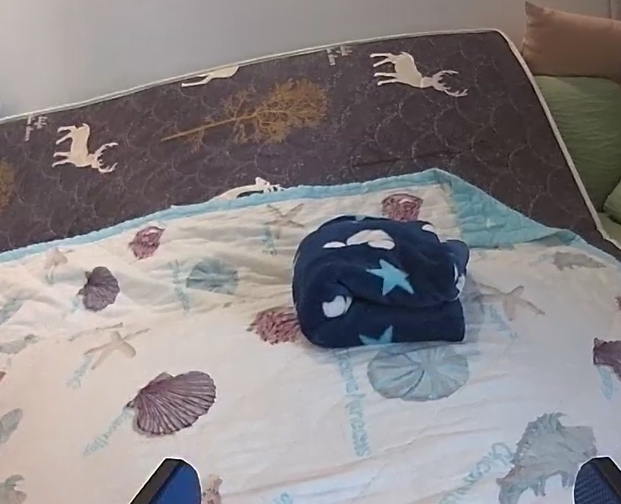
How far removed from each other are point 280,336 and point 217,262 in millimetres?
403

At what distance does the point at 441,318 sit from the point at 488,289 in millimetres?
183

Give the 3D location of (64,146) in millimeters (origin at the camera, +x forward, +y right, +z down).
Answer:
(1303, -738, -334)

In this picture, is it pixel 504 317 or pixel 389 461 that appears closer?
pixel 389 461

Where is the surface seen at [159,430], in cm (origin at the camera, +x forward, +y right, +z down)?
(46.3, -16.2, 17.7)

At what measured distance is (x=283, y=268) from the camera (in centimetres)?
94.1

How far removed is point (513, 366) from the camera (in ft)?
1.614

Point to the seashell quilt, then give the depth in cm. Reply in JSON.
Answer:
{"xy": [307, 443], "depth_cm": 40.9}

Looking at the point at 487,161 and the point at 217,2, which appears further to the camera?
the point at 217,2

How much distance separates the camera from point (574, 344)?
1.796 feet

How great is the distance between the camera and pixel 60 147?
130.4cm

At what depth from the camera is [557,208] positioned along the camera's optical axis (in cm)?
101.8

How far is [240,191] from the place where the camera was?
1.118 metres

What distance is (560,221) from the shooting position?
39.28 inches

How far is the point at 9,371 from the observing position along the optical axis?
0.717 metres

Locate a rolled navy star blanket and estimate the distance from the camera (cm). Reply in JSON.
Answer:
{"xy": [382, 282], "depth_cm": 53.6}

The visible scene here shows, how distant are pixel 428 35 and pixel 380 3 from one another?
187 millimetres

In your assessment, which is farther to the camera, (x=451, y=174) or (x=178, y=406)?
(x=451, y=174)

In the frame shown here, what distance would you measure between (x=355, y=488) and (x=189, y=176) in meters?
0.989
